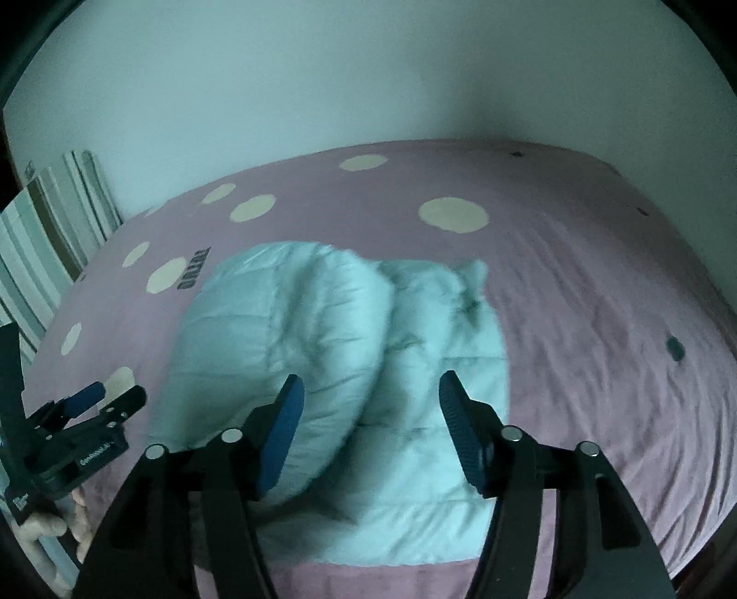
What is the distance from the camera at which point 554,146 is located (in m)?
0.611

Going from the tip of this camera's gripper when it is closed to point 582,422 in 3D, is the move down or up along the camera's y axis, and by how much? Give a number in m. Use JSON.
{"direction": "down", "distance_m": 0.060}

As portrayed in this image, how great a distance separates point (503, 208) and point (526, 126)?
1.494 ft

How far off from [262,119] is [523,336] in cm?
78.0

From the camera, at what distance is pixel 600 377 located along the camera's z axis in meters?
0.208

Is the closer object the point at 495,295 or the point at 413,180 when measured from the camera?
the point at 495,295

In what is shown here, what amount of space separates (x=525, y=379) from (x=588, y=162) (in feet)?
2.501

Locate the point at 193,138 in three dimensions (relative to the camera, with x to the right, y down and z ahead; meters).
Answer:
(-0.532, -0.521, 0.601)

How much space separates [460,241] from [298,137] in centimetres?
56.9

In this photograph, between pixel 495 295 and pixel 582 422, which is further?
pixel 495 295

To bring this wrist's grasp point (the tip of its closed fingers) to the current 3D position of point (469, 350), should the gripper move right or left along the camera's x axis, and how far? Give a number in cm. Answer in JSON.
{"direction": "right", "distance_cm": 7.0}

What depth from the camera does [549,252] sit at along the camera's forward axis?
330mm

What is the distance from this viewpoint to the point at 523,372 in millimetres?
232

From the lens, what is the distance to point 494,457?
0.228 ft

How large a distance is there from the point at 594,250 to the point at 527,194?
173mm

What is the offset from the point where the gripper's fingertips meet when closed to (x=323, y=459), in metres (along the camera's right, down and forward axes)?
(-0.029, 0.048, 0.019)

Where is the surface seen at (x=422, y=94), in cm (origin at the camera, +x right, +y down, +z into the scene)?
(12.9, -55.2, 55.1)

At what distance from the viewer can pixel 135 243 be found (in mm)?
586

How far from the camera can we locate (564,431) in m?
0.187

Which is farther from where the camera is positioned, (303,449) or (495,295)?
(495,295)

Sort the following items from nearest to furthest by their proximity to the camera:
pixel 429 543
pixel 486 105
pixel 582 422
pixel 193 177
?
pixel 429 543
pixel 582 422
pixel 486 105
pixel 193 177

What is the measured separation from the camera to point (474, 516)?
5.68 inches

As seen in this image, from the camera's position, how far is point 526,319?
0.268 meters

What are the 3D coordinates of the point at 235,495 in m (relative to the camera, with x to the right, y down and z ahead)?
(-0.032, 0.043, 0.051)

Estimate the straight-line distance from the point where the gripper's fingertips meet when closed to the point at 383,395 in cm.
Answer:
4.7

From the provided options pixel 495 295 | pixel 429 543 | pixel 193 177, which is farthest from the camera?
pixel 193 177

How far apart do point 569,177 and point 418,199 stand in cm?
39.7
